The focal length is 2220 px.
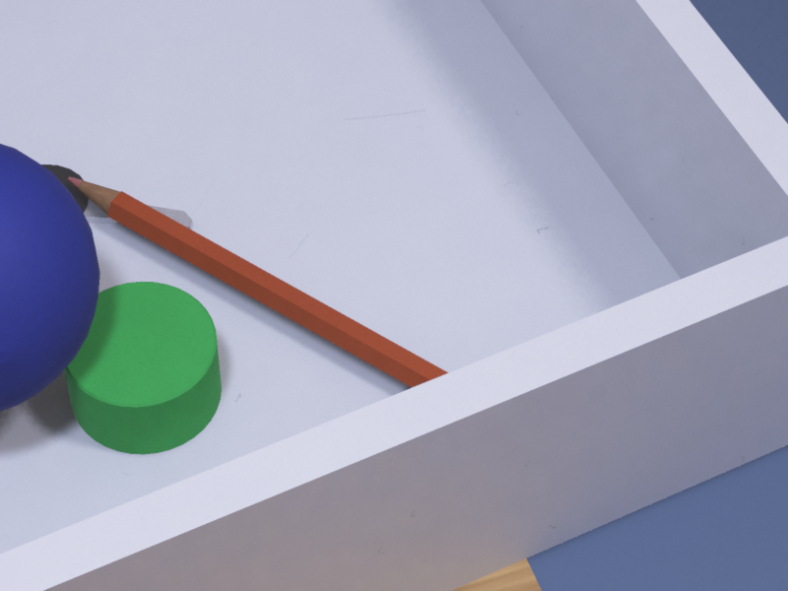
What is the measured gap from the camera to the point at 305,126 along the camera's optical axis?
2.075ft

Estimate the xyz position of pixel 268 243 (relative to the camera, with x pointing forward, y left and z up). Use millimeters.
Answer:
(607, 34, 14)

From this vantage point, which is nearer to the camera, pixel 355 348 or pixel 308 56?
pixel 355 348

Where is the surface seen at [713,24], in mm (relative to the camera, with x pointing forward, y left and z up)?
(663, -95, 81)

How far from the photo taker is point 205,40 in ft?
2.14

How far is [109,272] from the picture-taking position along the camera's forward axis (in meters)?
0.60

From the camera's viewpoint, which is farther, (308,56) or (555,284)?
(308,56)

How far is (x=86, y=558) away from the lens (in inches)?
18.26

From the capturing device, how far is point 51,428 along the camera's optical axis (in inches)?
22.43

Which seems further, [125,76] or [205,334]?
[125,76]

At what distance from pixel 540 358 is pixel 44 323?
0.12 m

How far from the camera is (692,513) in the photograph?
0.56 meters

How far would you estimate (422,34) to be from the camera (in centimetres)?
65.4

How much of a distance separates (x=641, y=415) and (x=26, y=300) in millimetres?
146

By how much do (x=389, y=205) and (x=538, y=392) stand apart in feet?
0.44

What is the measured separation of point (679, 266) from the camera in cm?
59.8

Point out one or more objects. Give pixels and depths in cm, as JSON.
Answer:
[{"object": "cylinder", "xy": [146, 369], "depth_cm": 55.4}]

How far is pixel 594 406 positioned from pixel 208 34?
20.4 cm
